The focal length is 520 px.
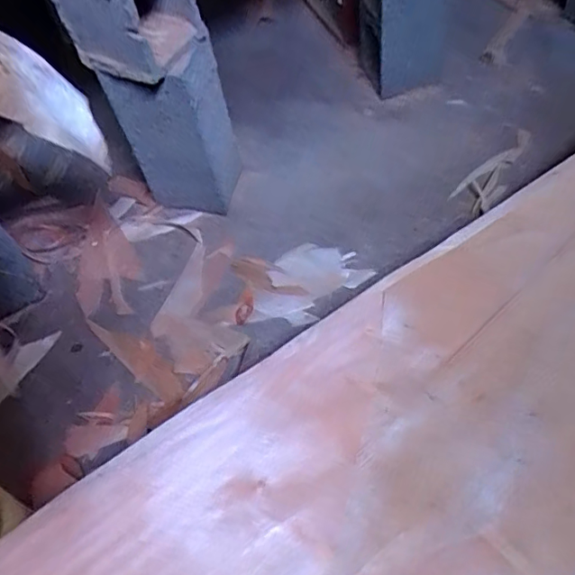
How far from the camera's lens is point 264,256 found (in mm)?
1361

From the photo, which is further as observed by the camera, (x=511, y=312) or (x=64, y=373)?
(x=64, y=373)

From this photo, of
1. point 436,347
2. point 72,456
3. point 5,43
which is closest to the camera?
point 436,347

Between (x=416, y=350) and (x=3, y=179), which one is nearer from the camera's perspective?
(x=416, y=350)

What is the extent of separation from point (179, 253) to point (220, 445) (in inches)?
36.70

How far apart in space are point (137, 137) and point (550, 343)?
108.6 centimetres

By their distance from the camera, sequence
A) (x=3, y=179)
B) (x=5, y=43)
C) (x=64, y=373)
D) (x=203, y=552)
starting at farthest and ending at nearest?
(x=3, y=179)
(x=64, y=373)
(x=5, y=43)
(x=203, y=552)

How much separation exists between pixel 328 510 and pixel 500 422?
8.02 inches

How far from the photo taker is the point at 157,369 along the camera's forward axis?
1.19 meters

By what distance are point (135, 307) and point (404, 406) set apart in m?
0.92

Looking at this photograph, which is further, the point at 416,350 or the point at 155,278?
the point at 155,278

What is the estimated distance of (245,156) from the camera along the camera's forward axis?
65.41 inches

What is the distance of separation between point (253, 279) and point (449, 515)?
3.071ft

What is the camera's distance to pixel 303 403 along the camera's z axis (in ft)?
1.91

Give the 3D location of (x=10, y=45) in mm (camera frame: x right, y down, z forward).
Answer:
(-440, -377, 957)

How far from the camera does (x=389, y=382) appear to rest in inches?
22.68

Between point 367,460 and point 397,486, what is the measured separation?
4.2 centimetres

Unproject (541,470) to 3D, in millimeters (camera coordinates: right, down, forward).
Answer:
(249, 178, 477)

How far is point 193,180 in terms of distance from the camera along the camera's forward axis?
1.36 metres

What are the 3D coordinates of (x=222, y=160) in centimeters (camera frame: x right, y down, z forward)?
(-15.7, -30.4, 139.4)

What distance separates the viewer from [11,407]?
114.1 cm

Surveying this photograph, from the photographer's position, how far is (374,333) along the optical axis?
0.63 meters

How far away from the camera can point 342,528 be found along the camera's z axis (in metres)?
0.47
